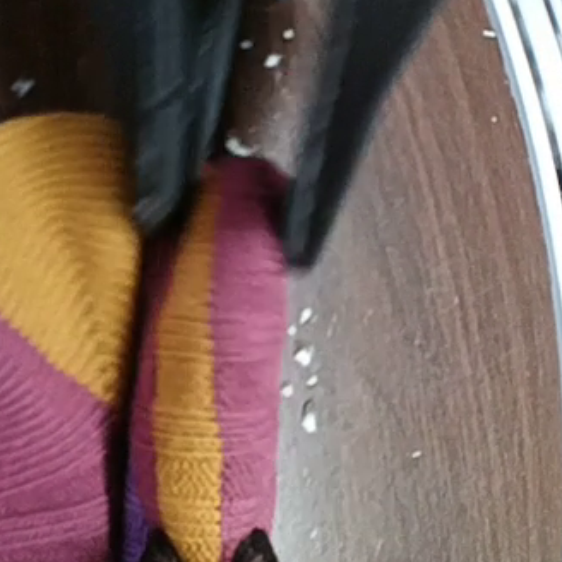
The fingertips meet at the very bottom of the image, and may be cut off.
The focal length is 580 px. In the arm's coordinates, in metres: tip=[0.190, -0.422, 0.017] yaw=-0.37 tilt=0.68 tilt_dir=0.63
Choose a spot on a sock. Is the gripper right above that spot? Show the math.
Sock: pixel (204, 420)
Where the gripper would land: (178, 530)
Gap right in the picture ≈ -0.006 m (measured parallel to the ground, though from here the point appears right of the landing spot)
Gap up in the picture ≈ 0.028 m
Picture right, in the arm's axes = (cos(yaw), sin(yaw)) = (cos(-0.37), sin(-0.37)) = (0.932, -0.362)
Picture up, in the arm's axes = (-sin(yaw), cos(yaw)) = (0.362, 0.932)
Move = gap right × picture right + gap up × picture up = -0.006 × (0.932, -0.362) + 0.028 × (0.362, 0.932) = (0.005, 0.028) m
Target = tip + move = (0.190, -0.422) + (0.005, 0.028) = (0.195, -0.394) m
Distance to move = √(0.005² + 0.028²) = 0.028 m
Lined up (within 0.02 m)? 0.028 ≥ 0.02, so no
